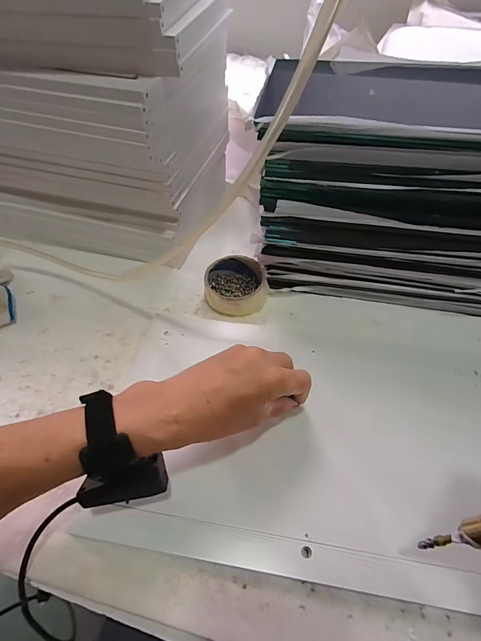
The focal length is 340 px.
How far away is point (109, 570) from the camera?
305 millimetres

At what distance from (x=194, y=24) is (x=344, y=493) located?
1.726 ft

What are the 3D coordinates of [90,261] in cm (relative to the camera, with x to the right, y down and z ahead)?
(-22.6, -8.9, 51.7)

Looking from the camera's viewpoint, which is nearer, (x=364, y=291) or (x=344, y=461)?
(x=344, y=461)

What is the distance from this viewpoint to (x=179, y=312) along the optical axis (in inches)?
18.56

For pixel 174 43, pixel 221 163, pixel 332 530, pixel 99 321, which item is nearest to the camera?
pixel 332 530

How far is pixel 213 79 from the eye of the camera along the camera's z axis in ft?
1.637

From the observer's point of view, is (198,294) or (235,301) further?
(198,294)

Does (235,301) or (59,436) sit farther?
(235,301)

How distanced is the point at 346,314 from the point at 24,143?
666 mm

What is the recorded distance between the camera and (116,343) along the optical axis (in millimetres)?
449

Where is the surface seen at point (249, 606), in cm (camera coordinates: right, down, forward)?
(0.7, 23.5, 28.2)

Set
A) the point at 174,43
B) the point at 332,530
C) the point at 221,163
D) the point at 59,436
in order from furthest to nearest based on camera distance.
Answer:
1. the point at 221,163
2. the point at 174,43
3. the point at 332,530
4. the point at 59,436

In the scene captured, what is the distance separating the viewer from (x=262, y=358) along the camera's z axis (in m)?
0.303

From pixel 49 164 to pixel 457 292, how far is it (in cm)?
76.9

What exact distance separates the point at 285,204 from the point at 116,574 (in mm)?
401

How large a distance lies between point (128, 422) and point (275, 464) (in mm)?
165

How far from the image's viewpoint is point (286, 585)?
0.290 meters

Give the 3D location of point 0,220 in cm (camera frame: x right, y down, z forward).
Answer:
(-47.7, -19.9, 68.3)

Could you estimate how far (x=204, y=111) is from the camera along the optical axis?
19.72 inches

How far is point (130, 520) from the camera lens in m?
0.313

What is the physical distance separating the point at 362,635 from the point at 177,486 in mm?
190

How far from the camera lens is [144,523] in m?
0.313
